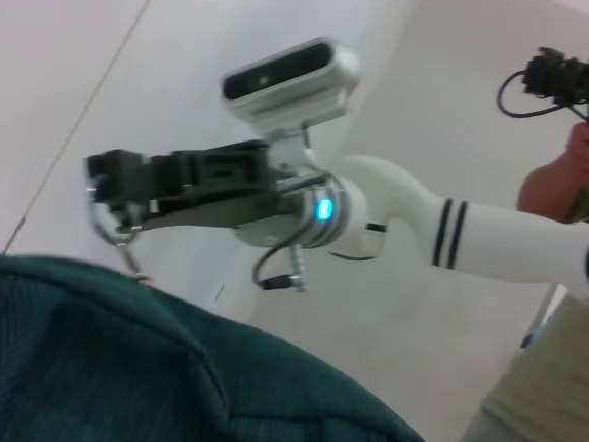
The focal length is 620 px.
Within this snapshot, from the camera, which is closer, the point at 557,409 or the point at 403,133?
the point at 557,409

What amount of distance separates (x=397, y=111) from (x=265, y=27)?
31.03 inches

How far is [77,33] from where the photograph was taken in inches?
22.84

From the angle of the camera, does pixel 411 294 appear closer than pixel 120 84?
No

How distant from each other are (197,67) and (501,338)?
1112 mm

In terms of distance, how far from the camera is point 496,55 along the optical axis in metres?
1.618

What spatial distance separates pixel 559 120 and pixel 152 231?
114.2cm

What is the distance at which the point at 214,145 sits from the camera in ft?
3.116

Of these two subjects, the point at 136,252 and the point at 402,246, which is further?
the point at 402,246

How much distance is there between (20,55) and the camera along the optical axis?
534mm

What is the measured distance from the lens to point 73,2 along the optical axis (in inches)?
22.00

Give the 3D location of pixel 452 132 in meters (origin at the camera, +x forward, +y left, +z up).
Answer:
(1.619, -0.402, 0.226)

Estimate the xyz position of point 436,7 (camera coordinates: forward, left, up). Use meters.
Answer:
(1.641, -0.366, 0.551)

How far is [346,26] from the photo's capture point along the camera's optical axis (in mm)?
1213

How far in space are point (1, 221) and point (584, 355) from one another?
30.93 inches

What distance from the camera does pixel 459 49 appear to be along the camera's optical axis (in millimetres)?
1630

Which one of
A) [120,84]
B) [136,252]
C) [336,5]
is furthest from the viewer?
[336,5]

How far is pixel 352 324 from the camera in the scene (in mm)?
1565

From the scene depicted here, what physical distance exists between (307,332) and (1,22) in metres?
1.183

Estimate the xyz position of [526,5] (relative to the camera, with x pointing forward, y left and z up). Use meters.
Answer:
(1.611, -0.584, 0.544)

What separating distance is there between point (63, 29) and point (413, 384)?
1.233m

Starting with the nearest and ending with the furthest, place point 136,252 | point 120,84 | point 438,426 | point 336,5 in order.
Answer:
point 120,84, point 136,252, point 336,5, point 438,426

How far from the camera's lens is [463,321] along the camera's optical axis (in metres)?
1.571
